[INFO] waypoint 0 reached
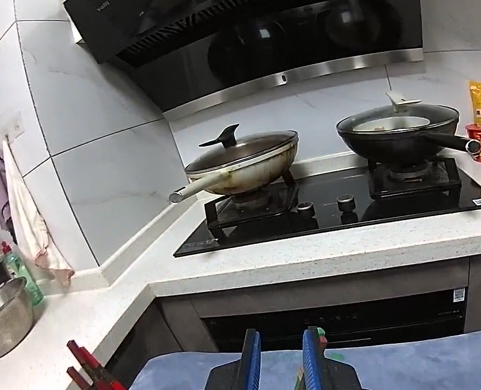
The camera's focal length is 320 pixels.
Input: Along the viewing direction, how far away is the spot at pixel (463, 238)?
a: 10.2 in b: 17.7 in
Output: b
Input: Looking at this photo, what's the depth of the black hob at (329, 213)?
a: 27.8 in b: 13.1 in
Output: a
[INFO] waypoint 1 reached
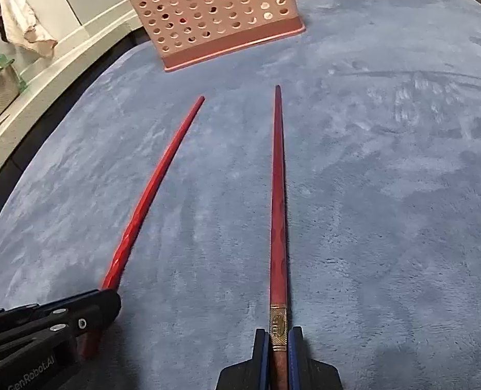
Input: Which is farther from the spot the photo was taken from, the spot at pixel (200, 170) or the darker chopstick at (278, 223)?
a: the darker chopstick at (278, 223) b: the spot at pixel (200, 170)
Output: b
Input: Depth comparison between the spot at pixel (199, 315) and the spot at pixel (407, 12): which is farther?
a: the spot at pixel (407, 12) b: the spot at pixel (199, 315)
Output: a
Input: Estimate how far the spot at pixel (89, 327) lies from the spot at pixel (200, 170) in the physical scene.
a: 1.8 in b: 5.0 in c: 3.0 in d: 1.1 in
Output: b
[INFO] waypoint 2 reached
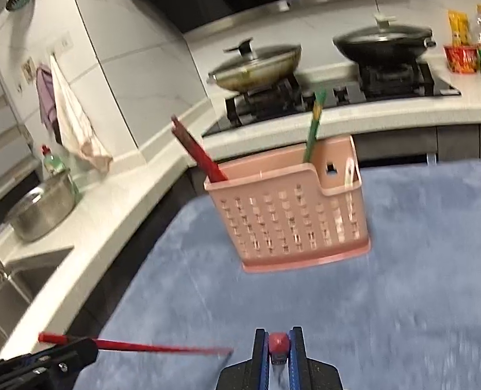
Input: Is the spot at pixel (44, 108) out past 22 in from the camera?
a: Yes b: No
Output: a
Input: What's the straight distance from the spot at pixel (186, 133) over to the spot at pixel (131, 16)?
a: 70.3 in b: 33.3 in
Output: b
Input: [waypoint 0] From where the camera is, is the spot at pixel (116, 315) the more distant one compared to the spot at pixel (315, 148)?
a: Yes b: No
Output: b
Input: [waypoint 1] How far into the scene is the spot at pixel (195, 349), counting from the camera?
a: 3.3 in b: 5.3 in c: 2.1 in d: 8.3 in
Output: b
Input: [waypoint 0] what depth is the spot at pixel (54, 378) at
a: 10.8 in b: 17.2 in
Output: b
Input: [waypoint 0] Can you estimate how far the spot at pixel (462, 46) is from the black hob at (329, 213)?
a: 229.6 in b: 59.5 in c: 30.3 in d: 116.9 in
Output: c
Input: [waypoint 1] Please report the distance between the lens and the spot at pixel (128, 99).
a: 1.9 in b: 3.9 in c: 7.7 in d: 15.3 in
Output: d
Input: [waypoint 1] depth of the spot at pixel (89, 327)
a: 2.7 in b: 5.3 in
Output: b
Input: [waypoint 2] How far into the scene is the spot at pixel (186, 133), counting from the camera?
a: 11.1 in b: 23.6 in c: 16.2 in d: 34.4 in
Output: c
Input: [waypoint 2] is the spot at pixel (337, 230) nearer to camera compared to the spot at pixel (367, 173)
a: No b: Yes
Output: b
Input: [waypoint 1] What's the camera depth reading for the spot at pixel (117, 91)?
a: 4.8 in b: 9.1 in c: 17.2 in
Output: c
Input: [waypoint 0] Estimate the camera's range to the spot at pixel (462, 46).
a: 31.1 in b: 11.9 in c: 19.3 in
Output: a
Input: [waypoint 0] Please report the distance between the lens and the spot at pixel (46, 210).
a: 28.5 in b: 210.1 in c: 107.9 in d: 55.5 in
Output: a
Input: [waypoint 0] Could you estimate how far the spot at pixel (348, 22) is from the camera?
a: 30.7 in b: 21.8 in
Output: a
